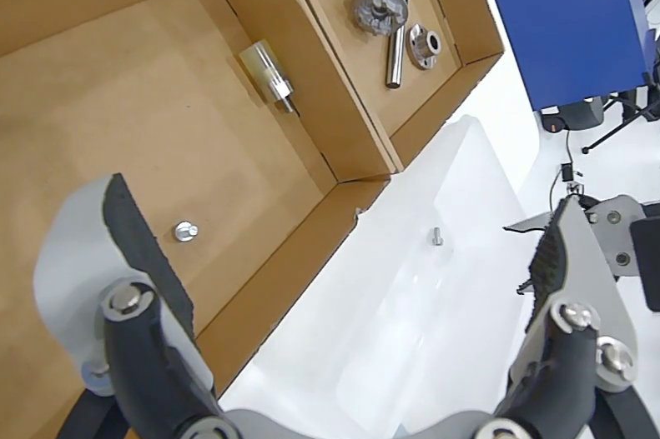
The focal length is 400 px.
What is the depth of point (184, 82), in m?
0.282
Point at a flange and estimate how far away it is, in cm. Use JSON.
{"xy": [426, 43], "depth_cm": 49.0}
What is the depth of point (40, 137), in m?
0.217
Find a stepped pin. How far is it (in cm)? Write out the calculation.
Position in the image: (267, 70)
Opposite edges: (249, 45), (289, 112)
Span in the image = √((289 - 249)² + (112 - 45)²) = 78 px
Real span ≈ 6.0 cm
Depth = focal length · real span / span in the image = 400 · 6.0 / 78 = 30.8 cm
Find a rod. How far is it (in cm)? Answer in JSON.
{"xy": [395, 62], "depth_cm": 44.8}
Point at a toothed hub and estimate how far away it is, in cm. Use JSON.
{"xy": [377, 0], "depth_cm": 39.5}
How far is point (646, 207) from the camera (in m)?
0.359
